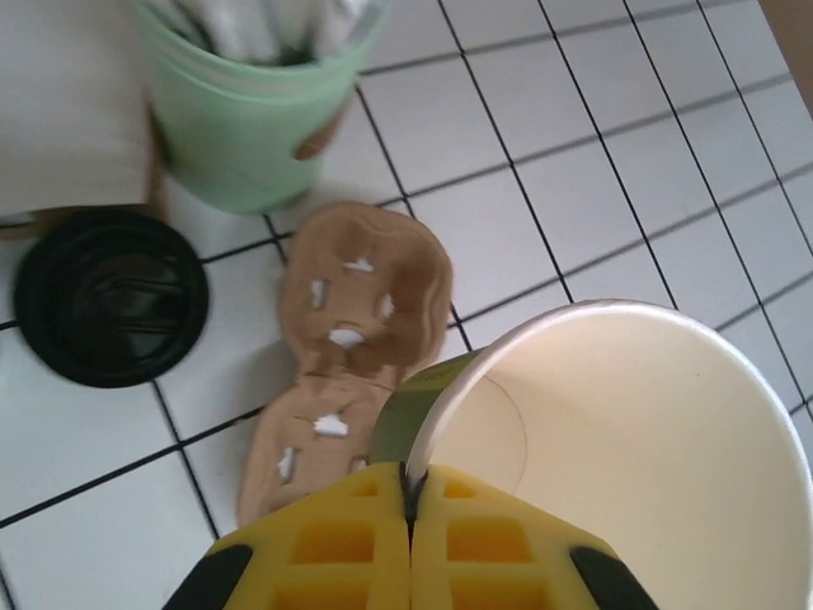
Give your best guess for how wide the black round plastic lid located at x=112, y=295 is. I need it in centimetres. I'd say 9.4 centimetres.
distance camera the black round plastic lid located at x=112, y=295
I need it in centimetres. Roughly 27.8 centimetres from the viewpoint.
